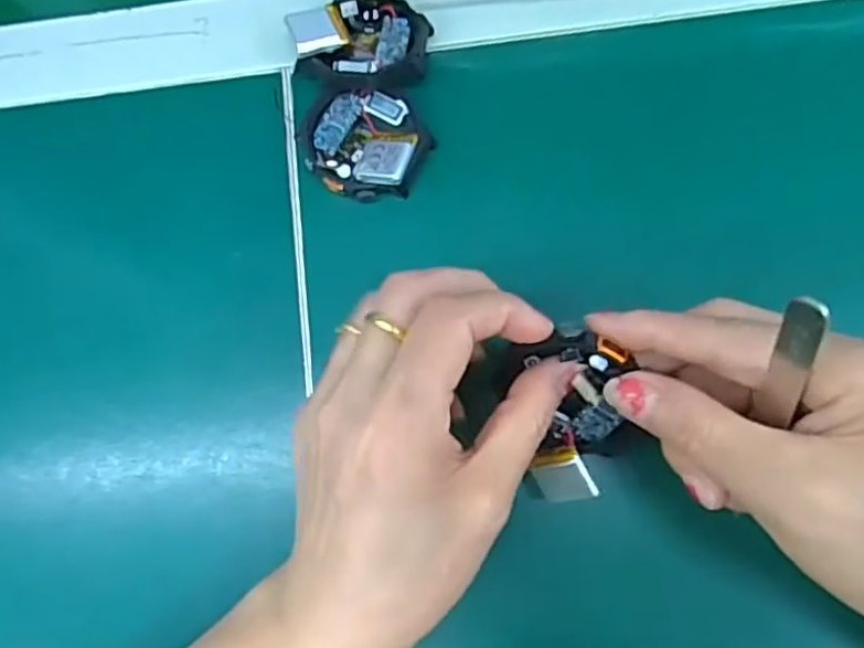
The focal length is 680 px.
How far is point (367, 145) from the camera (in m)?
0.274
